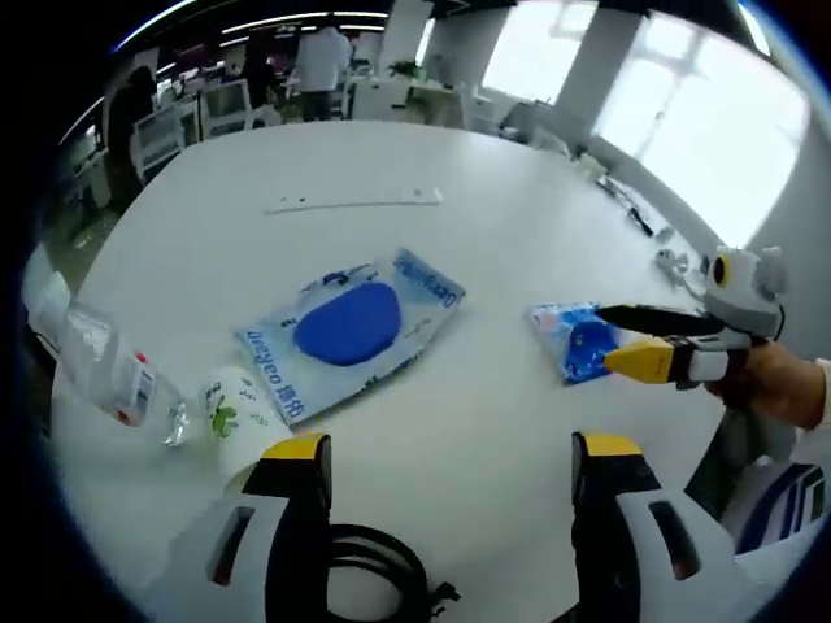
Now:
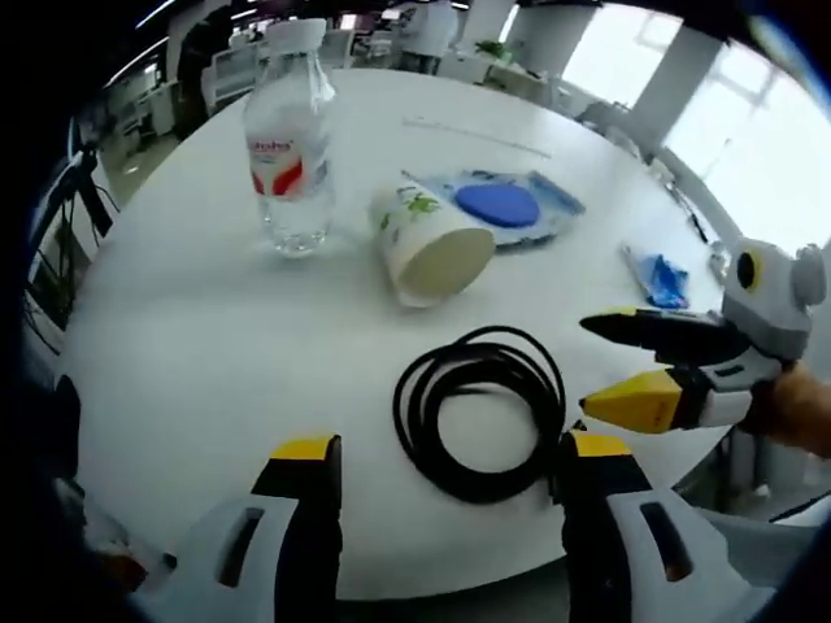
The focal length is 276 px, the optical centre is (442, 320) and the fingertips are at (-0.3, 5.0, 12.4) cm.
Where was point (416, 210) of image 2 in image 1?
[216, 432]
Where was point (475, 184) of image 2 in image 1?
[322, 304]
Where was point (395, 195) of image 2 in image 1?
[205, 398]
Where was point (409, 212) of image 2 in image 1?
[213, 431]
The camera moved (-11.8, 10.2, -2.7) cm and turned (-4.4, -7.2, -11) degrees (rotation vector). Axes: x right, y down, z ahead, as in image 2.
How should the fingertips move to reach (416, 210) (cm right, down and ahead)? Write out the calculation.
Same point in image 1: (216, 432)
Lens distortion: too large to triangulate
Depth by eye ≈ 16.5 cm
Right of the camera ≈ -1.7 cm
Down from the camera ≈ -6.9 cm
From the fingertips = (right, down, depth) − fingertips = (-1.7, -6.9, 16.5) − (-0.3, 5.0, 12.4) = (-1.4, -11.9, 4.1) cm
Between the fingers? no
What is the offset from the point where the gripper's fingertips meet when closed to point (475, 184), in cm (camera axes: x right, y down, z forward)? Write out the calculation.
Same point in image 1: (322, 304)
Lens distortion: too large to triangulate
Depth by eye ≈ 28.8 cm
Right of the camera ≈ 3.8 cm
Down from the camera ≈ -15.5 cm
From the fingertips = (right, down, depth) − fingertips = (3.8, -15.5, 28.8) − (-0.3, 5.0, 12.4) = (4.1, -20.5, 16.4) cm
Between the fingers? no
